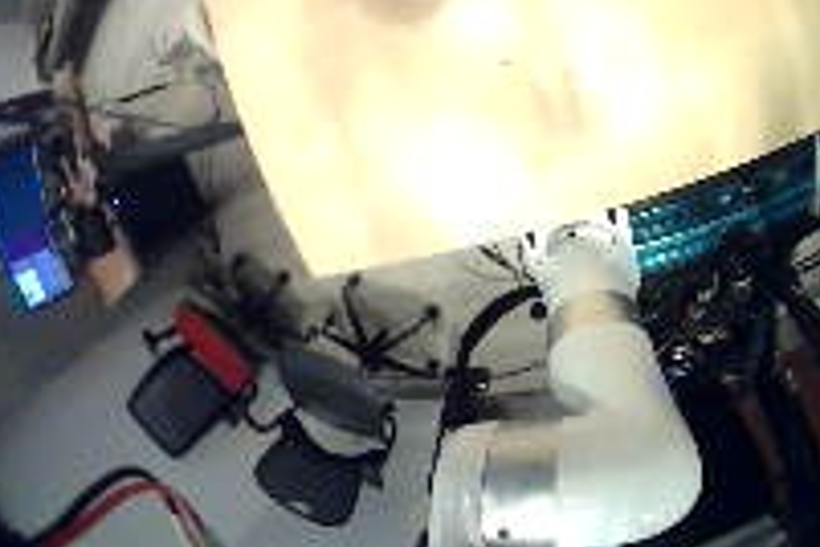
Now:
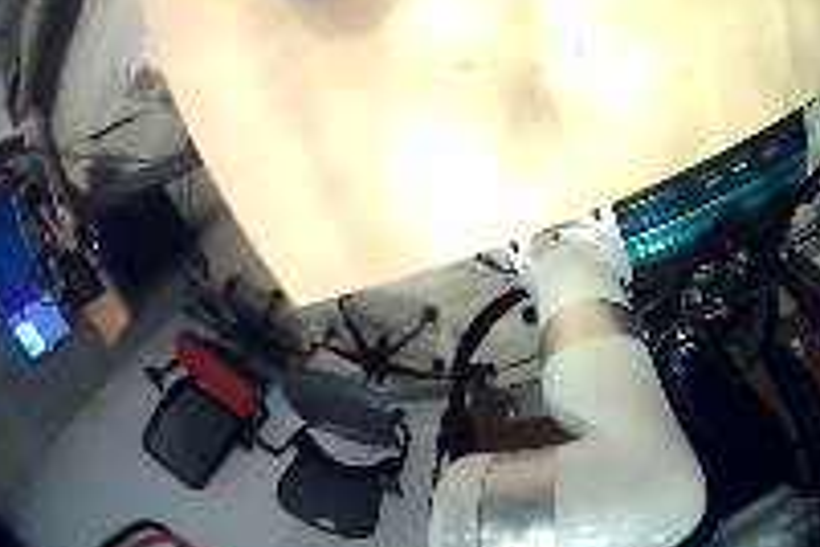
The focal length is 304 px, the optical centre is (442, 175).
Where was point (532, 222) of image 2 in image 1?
[549, 218]
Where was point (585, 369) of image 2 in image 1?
[591, 351]
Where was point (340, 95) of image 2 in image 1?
[386, 79]
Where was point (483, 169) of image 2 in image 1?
[510, 160]
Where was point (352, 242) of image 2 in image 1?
[378, 218]
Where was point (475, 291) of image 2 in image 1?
[478, 295]
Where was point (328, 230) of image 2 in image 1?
[356, 205]
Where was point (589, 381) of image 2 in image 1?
[595, 362]
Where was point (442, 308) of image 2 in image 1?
[444, 308]
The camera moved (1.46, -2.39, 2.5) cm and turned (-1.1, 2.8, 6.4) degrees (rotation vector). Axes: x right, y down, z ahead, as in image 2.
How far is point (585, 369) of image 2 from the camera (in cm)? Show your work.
Same point in image 1: (591, 351)
Lens distortion: too large to triangulate
Depth ≈ 18.7 cm
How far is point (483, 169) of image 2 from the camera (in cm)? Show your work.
Same point in image 1: (510, 160)
Lens distortion: small
Corrected for the turn = (510, 160) rotated by (1.1, -2.8, -6.4) degrees = (492, 148)
Disparity in y = 148 − 169 = -21 px
Pixels from centre = 148 − 175 = -27 px
Depth = (focal length × move down − pixels from centre × move ahead) ÷ disparity = (304 × (-2.39) − (-27) × 2.5) ÷ (-21) = (-726.56 − (-67.5)) ÷ (-21) = -659.06 ÷ (-21) = 31.4 cm
